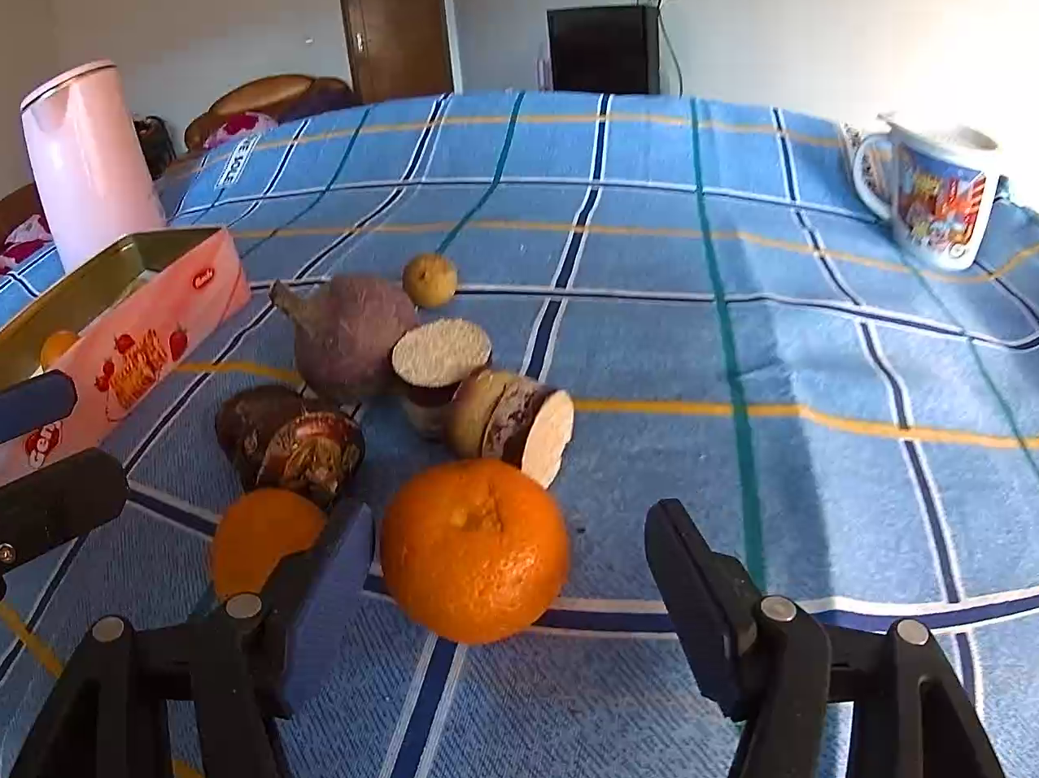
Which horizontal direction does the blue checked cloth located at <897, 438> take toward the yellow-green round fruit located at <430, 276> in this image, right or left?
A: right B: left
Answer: B
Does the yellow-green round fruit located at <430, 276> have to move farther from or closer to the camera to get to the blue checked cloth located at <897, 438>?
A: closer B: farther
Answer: A
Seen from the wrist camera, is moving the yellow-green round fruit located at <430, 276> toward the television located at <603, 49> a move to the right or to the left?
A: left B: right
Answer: B
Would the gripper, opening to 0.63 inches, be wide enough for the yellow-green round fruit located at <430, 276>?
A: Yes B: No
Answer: B
